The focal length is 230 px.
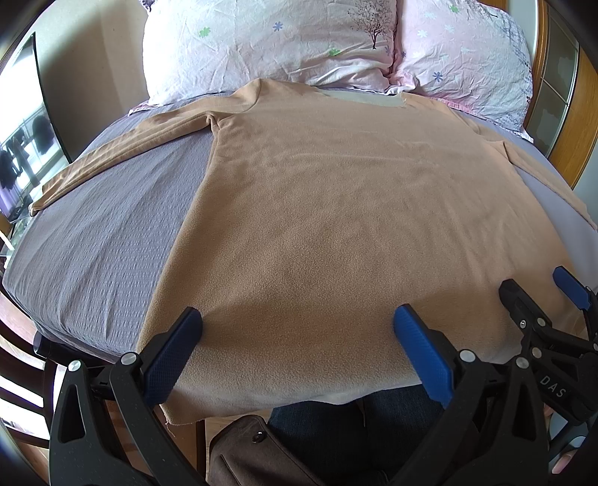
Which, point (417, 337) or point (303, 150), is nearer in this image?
point (417, 337)

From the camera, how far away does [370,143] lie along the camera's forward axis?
0.207m

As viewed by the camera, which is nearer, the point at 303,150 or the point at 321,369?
the point at 321,369

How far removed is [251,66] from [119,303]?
0.400m

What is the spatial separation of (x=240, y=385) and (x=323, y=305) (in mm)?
54

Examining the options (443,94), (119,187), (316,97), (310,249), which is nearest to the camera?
(310,249)

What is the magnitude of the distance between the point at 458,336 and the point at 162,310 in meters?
0.155

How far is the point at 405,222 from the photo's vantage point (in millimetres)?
142

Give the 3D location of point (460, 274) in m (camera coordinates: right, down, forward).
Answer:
(0.101, 0.019, 0.117)

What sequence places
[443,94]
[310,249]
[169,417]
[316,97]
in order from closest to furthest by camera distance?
[169,417], [310,249], [316,97], [443,94]

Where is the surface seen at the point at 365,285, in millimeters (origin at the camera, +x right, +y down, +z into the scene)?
(35, 21, 115)

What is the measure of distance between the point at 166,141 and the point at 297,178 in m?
0.191

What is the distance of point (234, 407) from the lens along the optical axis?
0.286 ft

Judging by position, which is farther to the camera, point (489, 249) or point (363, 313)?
point (489, 249)

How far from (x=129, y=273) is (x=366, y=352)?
0.483ft

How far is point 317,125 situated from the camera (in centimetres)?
23.0

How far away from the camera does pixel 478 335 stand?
0.093 m

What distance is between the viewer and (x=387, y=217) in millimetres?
145

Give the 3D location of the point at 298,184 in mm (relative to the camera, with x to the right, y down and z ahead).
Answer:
(1, -43, 164)

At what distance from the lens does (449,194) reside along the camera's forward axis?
16.4 cm

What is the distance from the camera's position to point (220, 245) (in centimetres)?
12.8

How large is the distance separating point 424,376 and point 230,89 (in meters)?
0.466

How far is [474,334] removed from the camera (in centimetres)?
9.3
